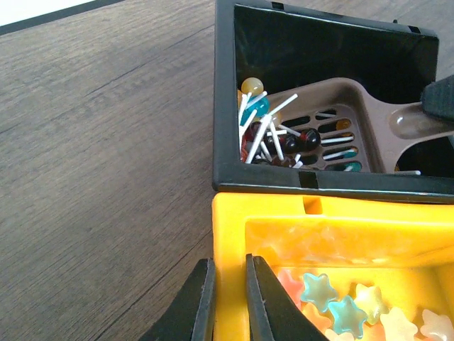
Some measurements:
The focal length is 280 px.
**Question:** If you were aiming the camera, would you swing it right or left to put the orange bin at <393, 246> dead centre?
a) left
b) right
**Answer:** b

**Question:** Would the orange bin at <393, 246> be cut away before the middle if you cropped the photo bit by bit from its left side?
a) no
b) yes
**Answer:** a

